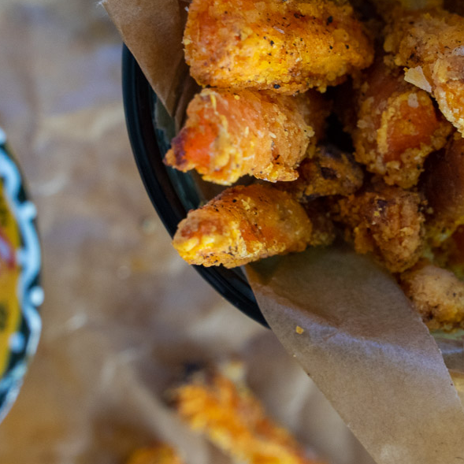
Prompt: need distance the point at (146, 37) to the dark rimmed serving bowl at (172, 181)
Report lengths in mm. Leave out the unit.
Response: 35

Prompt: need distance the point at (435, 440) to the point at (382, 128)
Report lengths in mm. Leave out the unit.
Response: 71

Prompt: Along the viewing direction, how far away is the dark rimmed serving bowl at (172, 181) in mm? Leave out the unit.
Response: 243

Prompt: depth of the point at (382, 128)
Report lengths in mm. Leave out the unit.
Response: 224

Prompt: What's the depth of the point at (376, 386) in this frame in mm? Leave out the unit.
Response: 231

